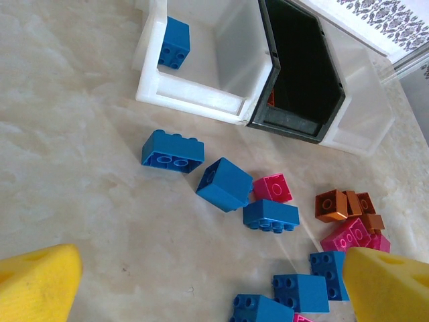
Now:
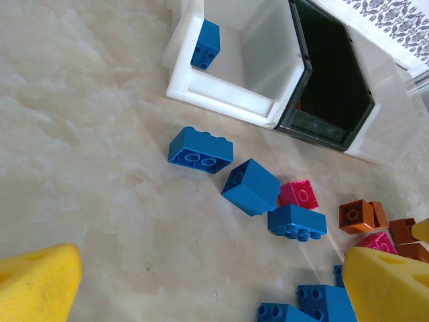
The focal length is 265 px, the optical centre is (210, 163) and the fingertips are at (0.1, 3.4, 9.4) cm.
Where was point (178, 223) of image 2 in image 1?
[153, 223]
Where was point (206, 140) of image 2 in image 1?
[177, 142]
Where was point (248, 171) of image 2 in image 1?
[219, 170]
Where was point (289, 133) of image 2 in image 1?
[262, 129]
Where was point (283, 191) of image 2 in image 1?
[257, 186]
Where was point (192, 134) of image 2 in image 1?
[162, 137]
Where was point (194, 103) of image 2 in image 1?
[165, 105]
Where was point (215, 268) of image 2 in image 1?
[191, 265]
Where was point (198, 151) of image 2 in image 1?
[168, 154]
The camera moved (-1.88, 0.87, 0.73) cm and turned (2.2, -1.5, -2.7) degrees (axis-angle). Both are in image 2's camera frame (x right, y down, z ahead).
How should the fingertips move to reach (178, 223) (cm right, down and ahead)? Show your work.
Same point in image 1: (153, 223)
Lens distortion: small
With the camera's turn undone = (153, 223) rotated by (-2.2, 1.5, 2.7) degrees = (157, 231)
Disparity in x = 157 - 178 = -21 px
Pixels from centre = 157 - 210 = -53 px
Depth = (focal length · move right - pixels from centre · move ahead) / disparity = (265 · (-1.88) - (-53) · 0.73) / (-21) = (-498.2 - (-38.69)) / (-21) = -459.51 / (-21) = 21.9 cm
Right of the camera = (x - centre x) · depth / focal length = (178 - 210) · 21.9 / 265 = -2.6 cm
Down from the camera = (y - centre y) · depth / focal length = (223 - 163) · 21.9 / 265 = 5.0 cm
Offset = (right, down, depth) - fingertips = (-2.6, 5.0, 21.9) - (0.1, 3.4, 9.4) = (-2.7, 1.6, 12.5) cm
Between the fingers? no
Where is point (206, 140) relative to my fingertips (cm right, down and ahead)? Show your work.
Same point in image 1: (177, 142)
Lens distortion: small
With the camera's turn undone = (177, 142) rotated by (-2.2, 1.5, 2.7) degrees = (185, 151)
Disparity in x = 185 - 206 = -21 px
Pixels from centre = 185 - 210 = -25 px
Depth = (focal length · move right - pixels from centre · move ahead) / disparity = (265 · (-1.88) - (-25) · 0.73) / (-21) = (-498.2 - (-18.25)) / (-21) = -479.95 / (-21) = 22.9 cm
Right of the camera = (x - centre x) · depth / focal length = (206 - 210) · 22.9 / 265 = -0.3 cm
Down from the camera = (y - centre y) · depth / focal length = (140 - 163) · 22.9 / 265 = -2.0 cm
Offset = (right, down, depth) - fingertips = (-0.3, -2.0, 22.9) - (0.1, 3.4, 9.4) = (-0.4, -5.4, 13.5) cm
Between the fingers? no
